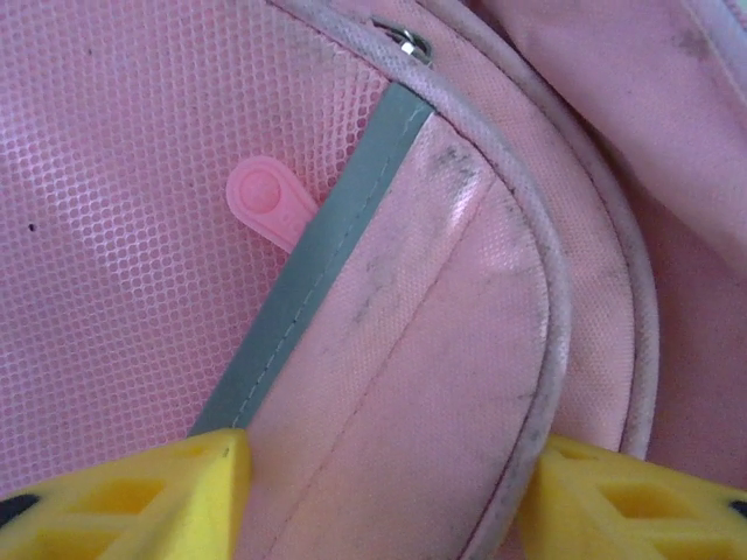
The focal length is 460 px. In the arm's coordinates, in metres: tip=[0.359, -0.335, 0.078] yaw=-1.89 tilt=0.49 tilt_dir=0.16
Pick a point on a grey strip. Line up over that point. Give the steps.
Grey strip: pixel (320, 256)
Spot straight below the gripper: (378, 422)
Offset right in the picture ≈ -0.008 m
Offset up in the picture ≈ 0.034 m
Picture right, in the arm's axes = (cos(yaw), sin(yaw)) = (cos(-1.89), sin(-1.89)) = (-0.314, -0.949)
Picture up, in the arm's axes = (-sin(yaw), cos(yaw)) = (0.949, -0.314)
Move = offset right × picture right + offset up × picture up = -0.008 × (-0.314, -0.949) + 0.034 × (0.949, -0.314) = (0.035, -0.003) m
Goal = tip + move = (0.359, -0.335) + (0.035, -0.003) = (0.394, -0.338) m
Distance to move = √(0.035² + (-0.003)²) = 0.035 m
Lined up already (within 0.02 m)? 0.035 ≥ 0.02, so no
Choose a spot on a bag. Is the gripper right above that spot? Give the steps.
Bag: pixel (460, 309)
Spot straight below the gripper: (378, 422)
Offset right in the picture ≈ 0.016 m
Offset up in the picture ≈ 0.025 m
Picture right, in the arm's axes = (cos(yaw), sin(yaw)) = (cos(-1.89), sin(-1.89)) = (-0.314, -0.949)
Picture up, in the arm's axes = (-sin(yaw), cos(yaw)) = (0.949, -0.314)
Move = offset right × picture right + offset up × picture up = 0.016 × (-0.314, -0.949) + 0.025 × (0.949, -0.314) = (0.019, -0.023) m
Goal = tip + move = (0.359, -0.335) + (0.019, -0.023) = (0.378, -0.358) m
Distance to move = √(0.019² + (-0.023)²) = 0.030 m
Lined up (within 0.02 m)? 0.030 ≥ 0.02, so no
